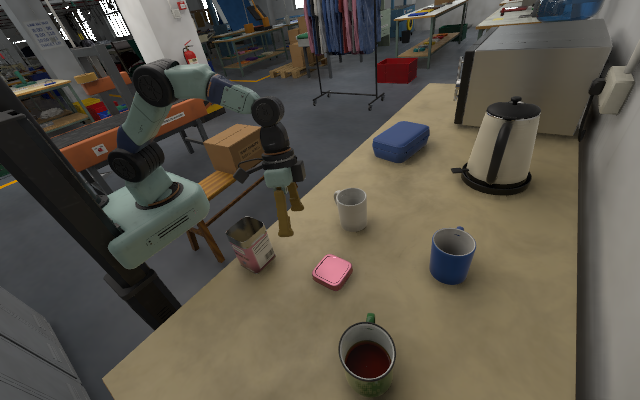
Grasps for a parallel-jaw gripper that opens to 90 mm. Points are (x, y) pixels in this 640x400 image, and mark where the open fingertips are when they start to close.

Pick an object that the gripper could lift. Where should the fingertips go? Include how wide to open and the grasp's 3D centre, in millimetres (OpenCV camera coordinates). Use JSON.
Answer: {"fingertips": [[335, 207], [368, 204]], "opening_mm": 90, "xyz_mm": [86, 16, 727]}

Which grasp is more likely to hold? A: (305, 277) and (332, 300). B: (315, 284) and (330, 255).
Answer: B

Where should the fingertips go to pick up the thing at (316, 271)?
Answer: [[309, 277], [343, 289]]

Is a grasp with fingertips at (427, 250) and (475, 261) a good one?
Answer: Yes

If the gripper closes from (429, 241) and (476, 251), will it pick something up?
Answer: Yes

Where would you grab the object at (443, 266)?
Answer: [[428, 245], [476, 257]]

